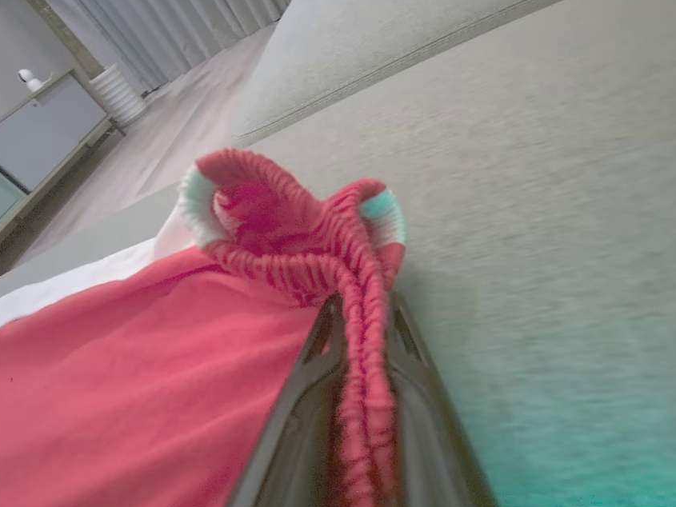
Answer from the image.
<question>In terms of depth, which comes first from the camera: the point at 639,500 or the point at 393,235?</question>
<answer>The point at 639,500 is in front.</answer>
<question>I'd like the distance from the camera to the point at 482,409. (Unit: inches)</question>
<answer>3.6 in, roughly.</answer>
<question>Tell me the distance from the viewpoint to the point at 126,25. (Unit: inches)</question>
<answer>It's about 133.8 in away.</answer>
